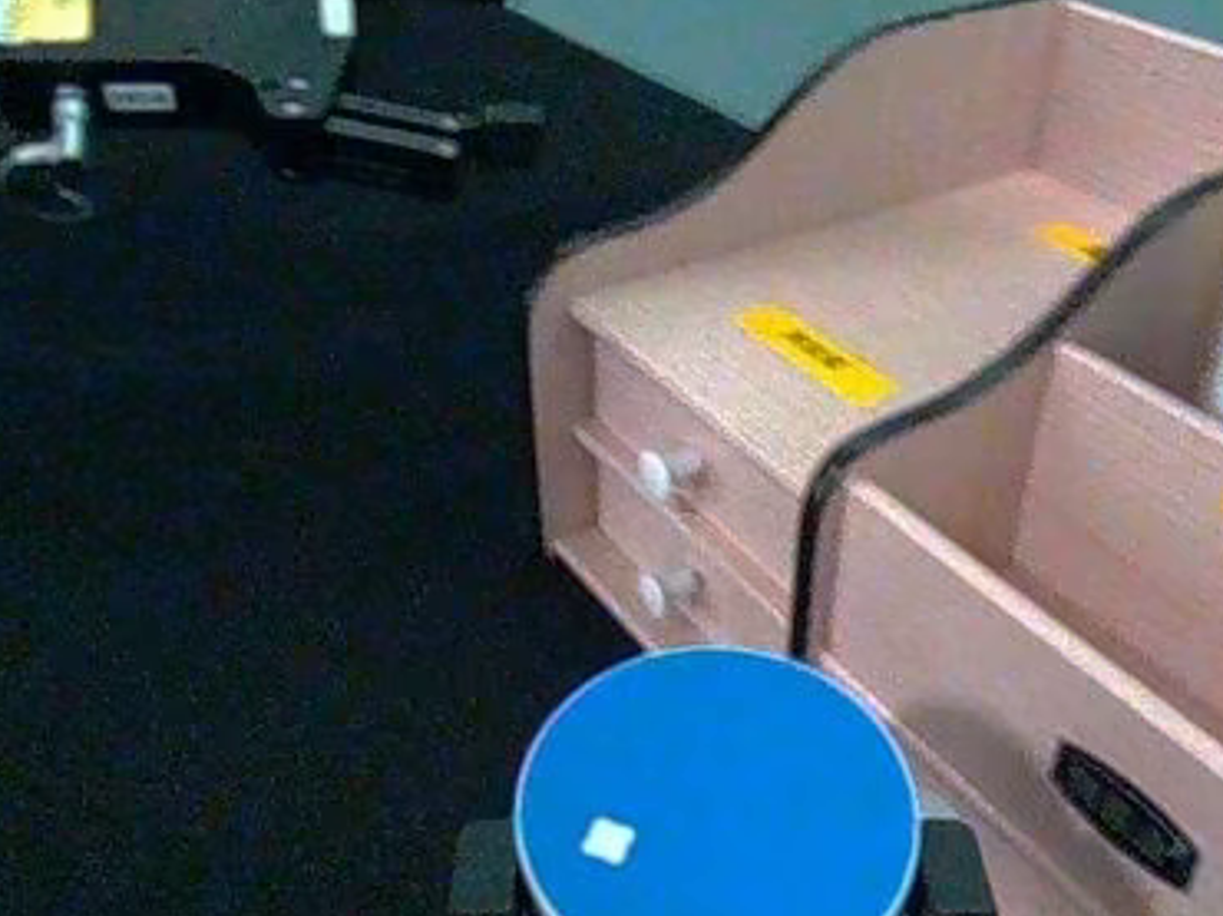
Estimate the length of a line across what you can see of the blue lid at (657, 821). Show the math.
Real span ≈ 4.6 cm
Endpoints: (517, 821), (917, 821)
Apparent span = 917 - 517 = 400 px
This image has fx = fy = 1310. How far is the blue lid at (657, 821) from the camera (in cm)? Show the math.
Distance from the camera = focal length * real span / apparent span = 1310 * 4.6 / 400 = 15.1 cm
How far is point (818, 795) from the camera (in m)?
0.15
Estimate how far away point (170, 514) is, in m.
0.40
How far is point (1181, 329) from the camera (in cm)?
30.5
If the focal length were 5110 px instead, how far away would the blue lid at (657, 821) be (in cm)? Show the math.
Distance from the camera = focal length * real span / apparent span = 5110 * 4.6 / 400 = 58.8 cm
